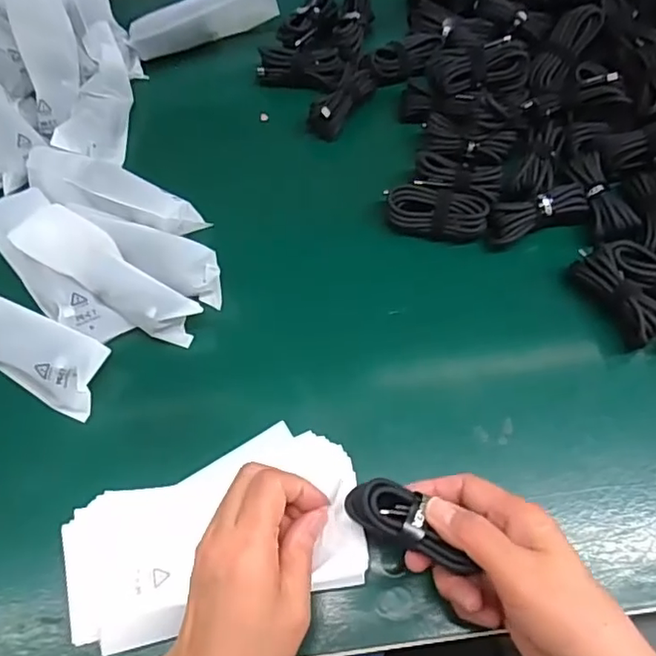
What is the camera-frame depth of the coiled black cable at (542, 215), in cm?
43.6
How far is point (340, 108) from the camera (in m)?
0.487
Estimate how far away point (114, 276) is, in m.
0.401
